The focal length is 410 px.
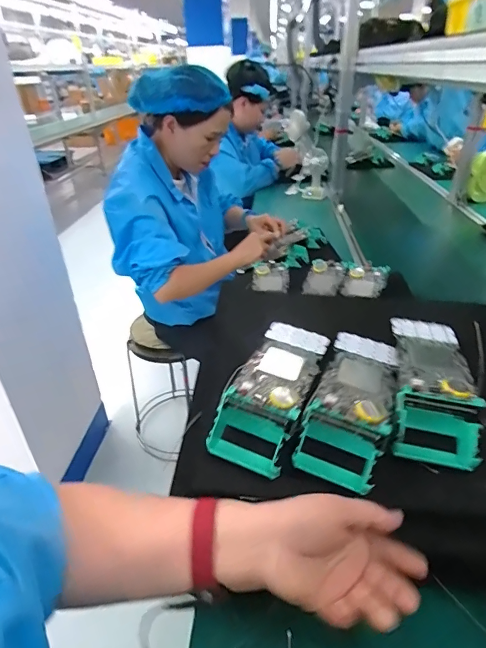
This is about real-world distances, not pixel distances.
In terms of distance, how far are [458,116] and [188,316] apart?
1939 millimetres

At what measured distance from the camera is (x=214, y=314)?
119.2 cm

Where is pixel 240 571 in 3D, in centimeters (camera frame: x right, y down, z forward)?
(-0.2, 18.2, 30.2)

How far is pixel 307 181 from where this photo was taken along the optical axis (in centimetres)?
178.4

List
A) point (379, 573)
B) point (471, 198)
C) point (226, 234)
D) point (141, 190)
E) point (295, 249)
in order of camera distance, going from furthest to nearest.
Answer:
point (471, 198) > point (226, 234) > point (295, 249) > point (141, 190) > point (379, 573)

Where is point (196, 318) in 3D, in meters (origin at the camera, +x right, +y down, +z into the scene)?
(-0.136, -0.017, 1.199)

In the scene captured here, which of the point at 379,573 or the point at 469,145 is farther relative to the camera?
the point at 469,145

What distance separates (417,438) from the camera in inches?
15.34

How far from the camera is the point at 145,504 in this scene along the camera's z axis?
34.8 cm

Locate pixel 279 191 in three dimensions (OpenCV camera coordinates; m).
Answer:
(0.156, -0.561, 1.757)

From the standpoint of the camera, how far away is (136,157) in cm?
101.5

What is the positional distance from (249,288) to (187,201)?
0.299 metres

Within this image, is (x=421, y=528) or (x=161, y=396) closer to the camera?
(x=421, y=528)

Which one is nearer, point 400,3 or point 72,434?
point 72,434

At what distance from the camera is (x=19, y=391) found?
4.522ft

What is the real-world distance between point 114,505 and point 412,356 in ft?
1.031

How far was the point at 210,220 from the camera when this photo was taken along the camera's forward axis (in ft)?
4.205

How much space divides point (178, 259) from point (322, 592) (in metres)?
0.768

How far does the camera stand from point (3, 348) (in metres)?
1.310

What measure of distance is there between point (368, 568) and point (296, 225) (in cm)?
104.0

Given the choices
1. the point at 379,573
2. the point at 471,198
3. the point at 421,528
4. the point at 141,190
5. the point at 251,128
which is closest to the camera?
the point at 379,573

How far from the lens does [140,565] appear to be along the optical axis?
1.038 feet

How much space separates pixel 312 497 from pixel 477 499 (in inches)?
6.18
